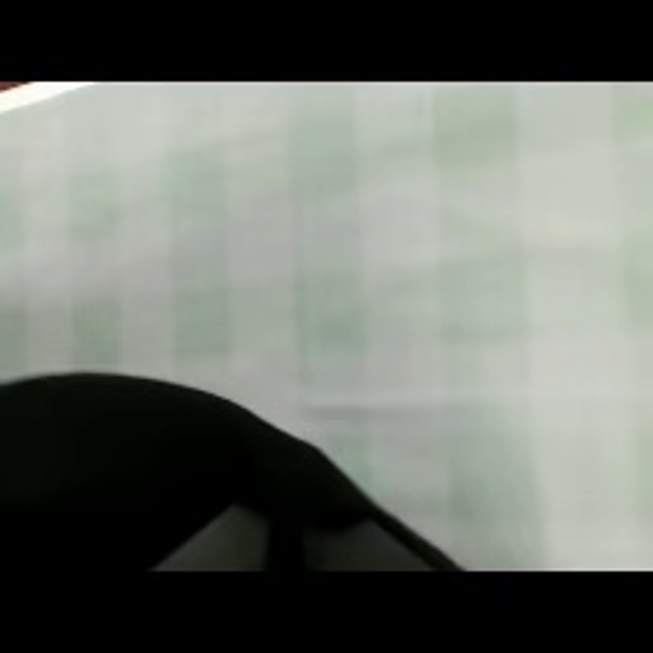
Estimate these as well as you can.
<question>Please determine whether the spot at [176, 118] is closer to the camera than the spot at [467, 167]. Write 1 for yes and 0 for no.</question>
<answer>0</answer>
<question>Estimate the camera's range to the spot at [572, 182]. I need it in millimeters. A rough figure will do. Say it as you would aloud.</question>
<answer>three hundred sixteen millimetres</answer>
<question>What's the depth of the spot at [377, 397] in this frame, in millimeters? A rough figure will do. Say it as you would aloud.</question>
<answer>three hundred fifty-three millimetres</answer>
